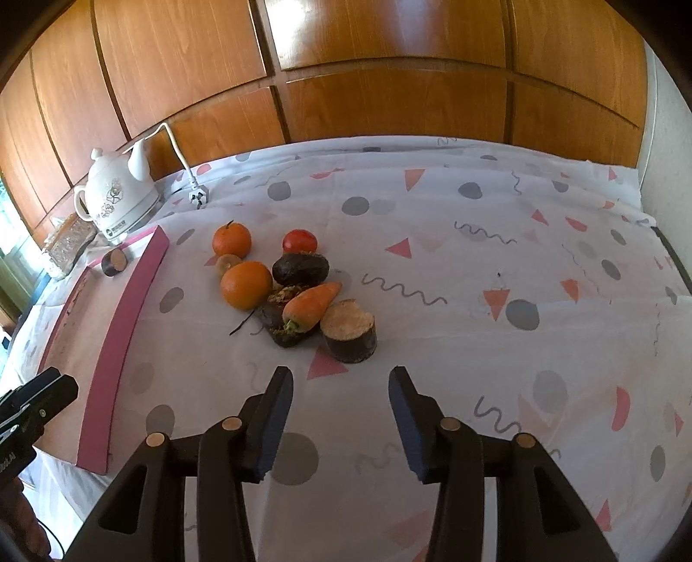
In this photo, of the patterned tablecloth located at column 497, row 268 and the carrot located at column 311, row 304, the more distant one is the patterned tablecloth.
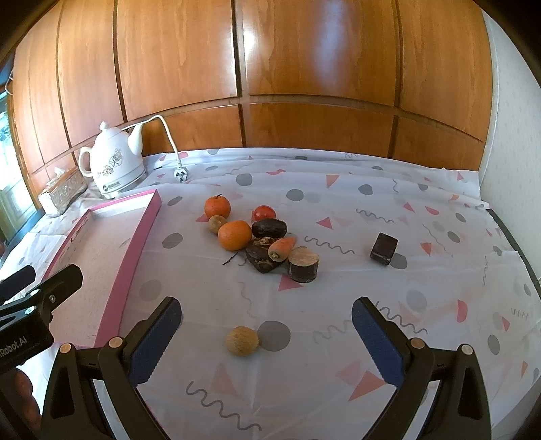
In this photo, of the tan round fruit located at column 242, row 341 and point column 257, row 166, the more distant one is point column 257, row 166.
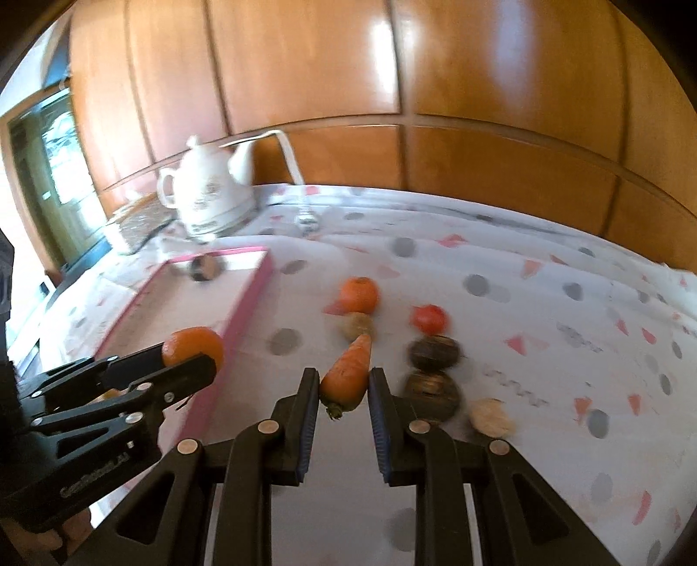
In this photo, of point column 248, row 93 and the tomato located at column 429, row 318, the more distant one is point column 248, row 93.
